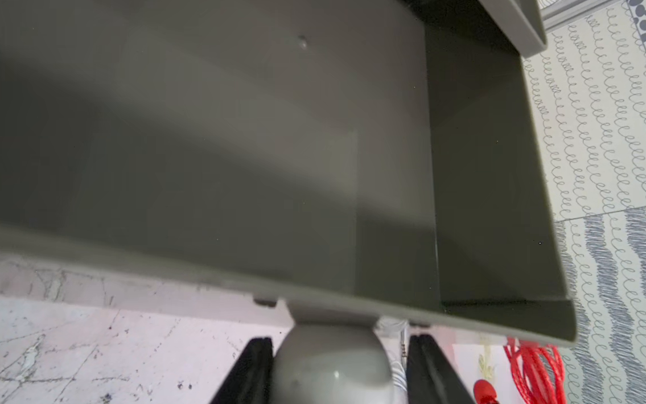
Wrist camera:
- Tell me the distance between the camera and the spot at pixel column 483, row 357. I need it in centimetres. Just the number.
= 51.1
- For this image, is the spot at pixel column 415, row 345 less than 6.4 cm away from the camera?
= no
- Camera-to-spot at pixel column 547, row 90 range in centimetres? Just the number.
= 66.5
